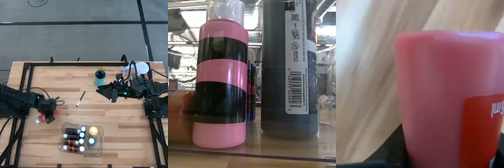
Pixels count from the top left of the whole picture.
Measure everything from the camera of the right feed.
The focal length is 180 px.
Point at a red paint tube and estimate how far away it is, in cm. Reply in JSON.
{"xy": [454, 111], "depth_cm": 6.2}
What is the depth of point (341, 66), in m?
0.114
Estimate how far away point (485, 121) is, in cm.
6.5
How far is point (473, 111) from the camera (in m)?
0.063
